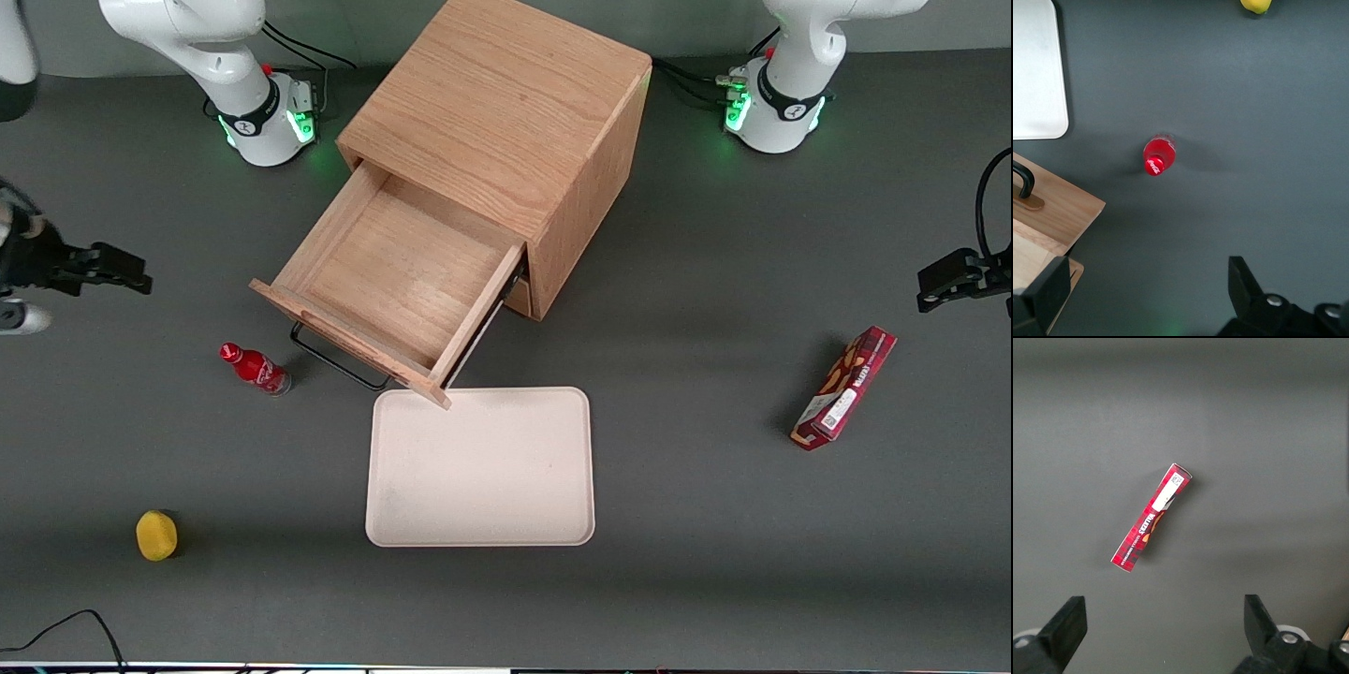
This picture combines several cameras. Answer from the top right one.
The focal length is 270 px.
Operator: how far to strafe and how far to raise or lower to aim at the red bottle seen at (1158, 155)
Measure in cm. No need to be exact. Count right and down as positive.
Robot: 0, -4
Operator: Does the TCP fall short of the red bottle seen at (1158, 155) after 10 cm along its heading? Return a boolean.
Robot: True
